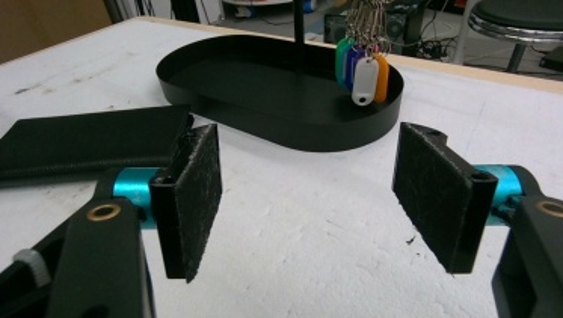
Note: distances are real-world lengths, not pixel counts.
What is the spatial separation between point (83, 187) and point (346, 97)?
0.876ft

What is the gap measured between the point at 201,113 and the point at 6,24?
175.4 centimetres

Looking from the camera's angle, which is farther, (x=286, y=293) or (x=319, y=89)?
(x=319, y=89)

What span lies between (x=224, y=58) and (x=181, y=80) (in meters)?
0.08

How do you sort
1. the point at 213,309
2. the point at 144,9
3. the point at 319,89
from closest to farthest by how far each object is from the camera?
the point at 213,309 → the point at 319,89 → the point at 144,9

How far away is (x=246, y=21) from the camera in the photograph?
8.961 feet

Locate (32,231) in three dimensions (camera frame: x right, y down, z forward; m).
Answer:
(-0.187, 0.054, 0.243)

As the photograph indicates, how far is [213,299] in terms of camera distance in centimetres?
18.9

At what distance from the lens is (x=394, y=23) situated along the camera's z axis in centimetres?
160.4

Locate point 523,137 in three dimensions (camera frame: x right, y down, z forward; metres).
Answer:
(0.208, -0.018, 0.281)

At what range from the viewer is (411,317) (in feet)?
0.56

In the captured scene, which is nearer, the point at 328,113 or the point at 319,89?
the point at 328,113

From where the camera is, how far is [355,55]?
0.31m

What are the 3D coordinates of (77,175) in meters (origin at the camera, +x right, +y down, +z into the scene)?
(-0.172, 0.014, 0.276)

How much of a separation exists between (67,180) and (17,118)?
18.2cm

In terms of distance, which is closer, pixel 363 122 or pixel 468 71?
pixel 363 122

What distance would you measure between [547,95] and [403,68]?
0.482 ft

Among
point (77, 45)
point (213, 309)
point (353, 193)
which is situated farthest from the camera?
point (77, 45)

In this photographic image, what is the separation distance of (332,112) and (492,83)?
0.18 metres

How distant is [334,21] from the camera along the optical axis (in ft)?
5.12

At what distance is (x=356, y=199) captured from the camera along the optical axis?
241 millimetres

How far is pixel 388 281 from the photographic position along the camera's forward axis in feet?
0.62

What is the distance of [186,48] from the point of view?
442mm
